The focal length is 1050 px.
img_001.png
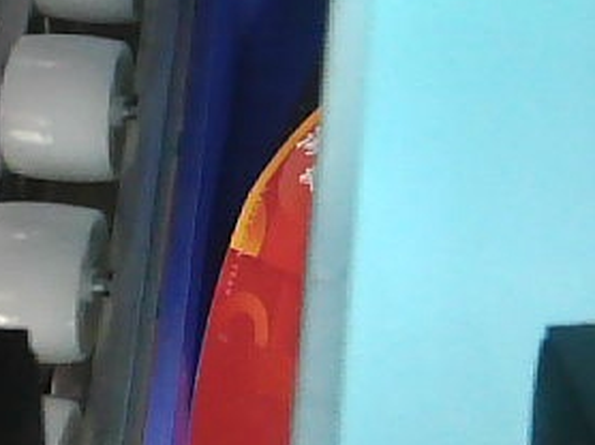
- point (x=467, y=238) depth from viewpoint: 0.232 m.
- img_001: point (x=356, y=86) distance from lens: 0.123 m.
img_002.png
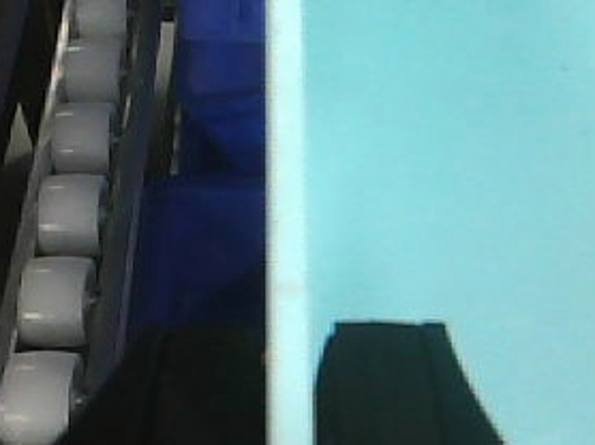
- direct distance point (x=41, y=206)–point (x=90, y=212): 0.019 m.
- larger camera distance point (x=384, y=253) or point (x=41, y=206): Point (x=41, y=206).
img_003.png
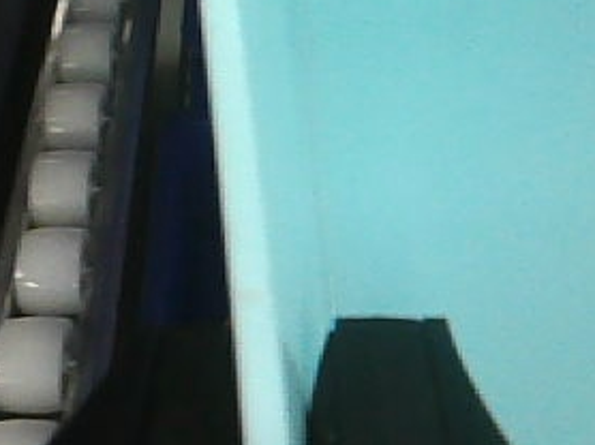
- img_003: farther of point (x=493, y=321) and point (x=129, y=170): Point (x=129, y=170).
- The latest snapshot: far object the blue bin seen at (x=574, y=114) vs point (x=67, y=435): The blue bin seen at (x=574, y=114).
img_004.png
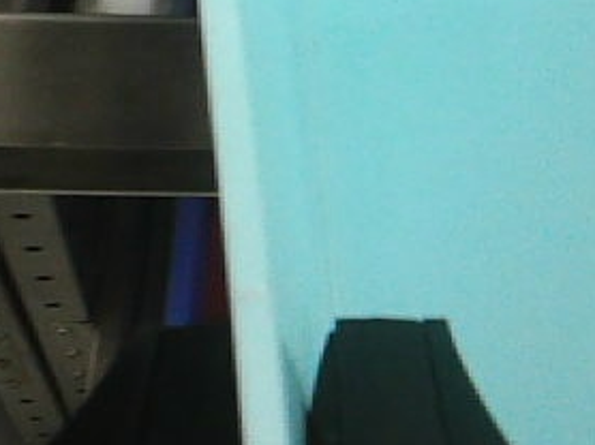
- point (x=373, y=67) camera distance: 0.216 m.
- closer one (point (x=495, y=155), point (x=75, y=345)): Point (x=495, y=155).
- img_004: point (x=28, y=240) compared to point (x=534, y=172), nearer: Point (x=534, y=172).
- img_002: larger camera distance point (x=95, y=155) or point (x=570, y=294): Point (x=95, y=155).
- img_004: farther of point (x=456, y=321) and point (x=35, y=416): Point (x=35, y=416).
